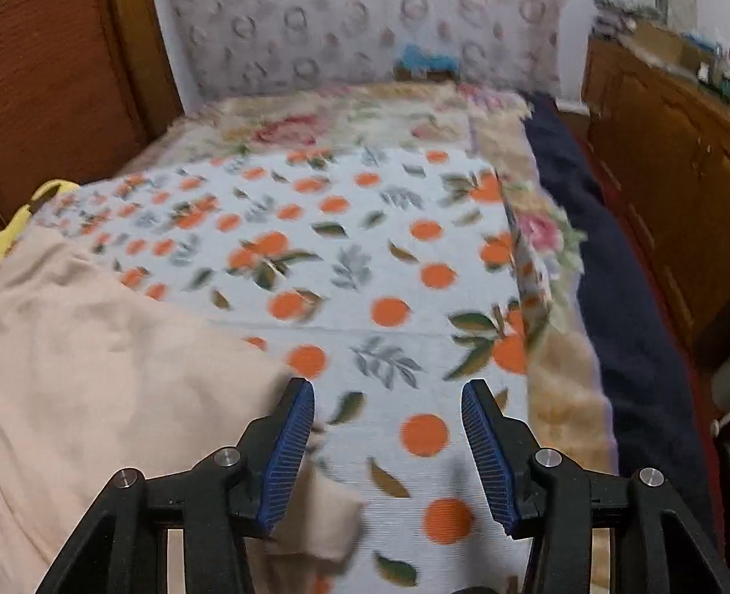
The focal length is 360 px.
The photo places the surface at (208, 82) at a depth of 190 centimeters.
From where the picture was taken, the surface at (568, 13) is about 130 centimeters away.
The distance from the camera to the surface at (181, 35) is 164 centimeters.
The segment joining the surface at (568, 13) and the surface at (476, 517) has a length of 219 centimeters.
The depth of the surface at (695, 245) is 87 centimeters.
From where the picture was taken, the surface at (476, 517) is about 15 centimeters away.
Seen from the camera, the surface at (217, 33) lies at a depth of 166 centimeters.
